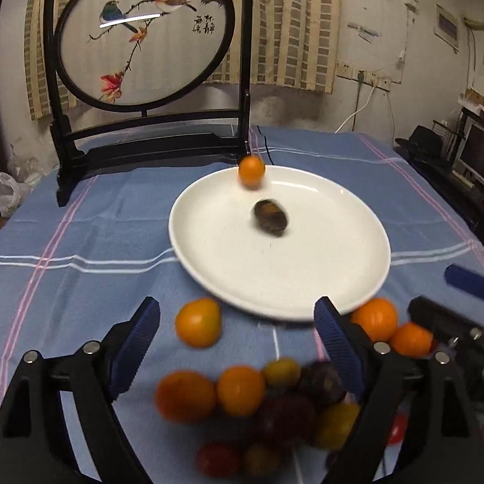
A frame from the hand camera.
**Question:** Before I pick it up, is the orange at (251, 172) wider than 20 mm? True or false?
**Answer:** True.

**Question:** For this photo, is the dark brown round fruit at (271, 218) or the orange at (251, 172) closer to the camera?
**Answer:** The dark brown round fruit.

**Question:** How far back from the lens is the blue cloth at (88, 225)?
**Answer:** Approximately 28.2 cm.

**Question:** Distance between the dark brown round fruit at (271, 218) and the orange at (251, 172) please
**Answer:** Approximately 9.4 cm.

